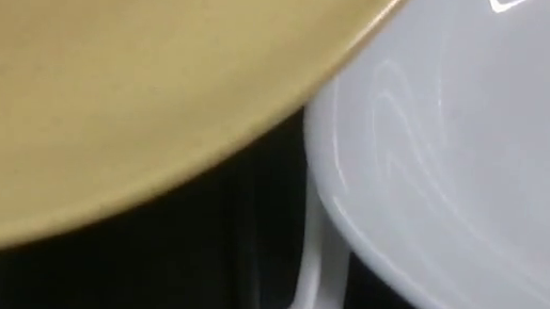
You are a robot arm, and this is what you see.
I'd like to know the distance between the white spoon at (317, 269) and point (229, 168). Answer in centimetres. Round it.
3 cm
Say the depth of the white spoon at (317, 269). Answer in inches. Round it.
9 in
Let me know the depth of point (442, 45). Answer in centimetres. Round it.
22 cm
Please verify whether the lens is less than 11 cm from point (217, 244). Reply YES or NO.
NO
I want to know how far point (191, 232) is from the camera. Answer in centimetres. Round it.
23 cm
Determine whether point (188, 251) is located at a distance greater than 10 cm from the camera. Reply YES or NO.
YES
